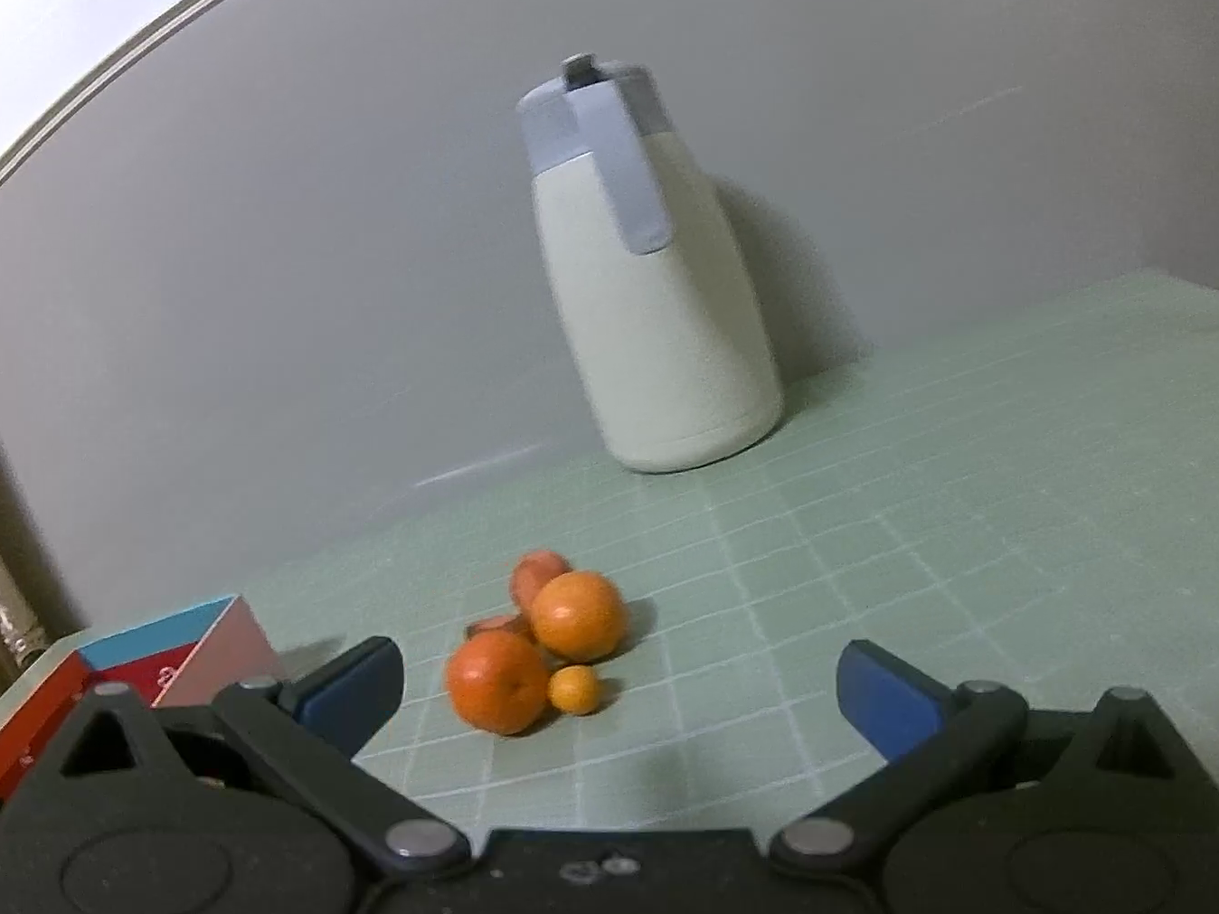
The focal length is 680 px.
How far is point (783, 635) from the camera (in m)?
0.25
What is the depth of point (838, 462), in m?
0.37
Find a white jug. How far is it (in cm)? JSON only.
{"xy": [646, 273], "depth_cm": 38.0}
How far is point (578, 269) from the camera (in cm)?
39.5
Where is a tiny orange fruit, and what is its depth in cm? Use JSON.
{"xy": [575, 690], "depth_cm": 23.9}
